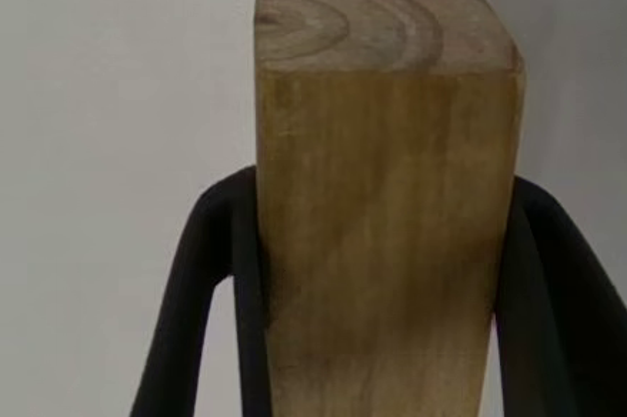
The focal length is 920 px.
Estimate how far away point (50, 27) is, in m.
0.160
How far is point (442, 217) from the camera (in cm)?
10.7
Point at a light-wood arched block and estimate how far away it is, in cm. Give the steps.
Position in the image: (382, 230)
Edge pixels: (259, 231), (504, 231)
Size in the image = 504 - 259 = 245 px
Real size ≈ 2.9 cm
Depth = focal length × real size / size in the image = 920 × 2.9 / 245 = 10.9 cm
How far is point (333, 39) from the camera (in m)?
0.107
